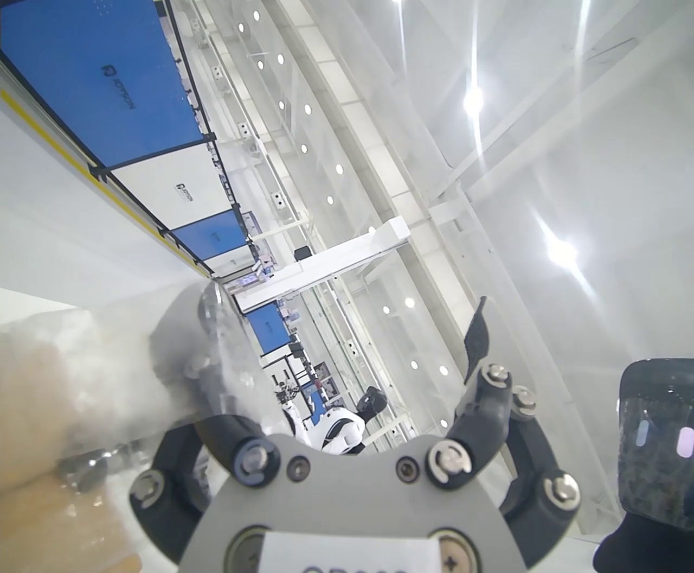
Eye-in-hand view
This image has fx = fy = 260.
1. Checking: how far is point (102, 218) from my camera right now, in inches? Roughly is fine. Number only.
87
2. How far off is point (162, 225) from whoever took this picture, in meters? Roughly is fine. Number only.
3.38
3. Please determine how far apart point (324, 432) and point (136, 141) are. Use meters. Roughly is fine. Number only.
2.92
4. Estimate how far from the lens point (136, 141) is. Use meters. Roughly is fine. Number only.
2.19
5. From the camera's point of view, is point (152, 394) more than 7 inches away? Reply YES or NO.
NO.
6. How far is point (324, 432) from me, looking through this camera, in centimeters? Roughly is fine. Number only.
178
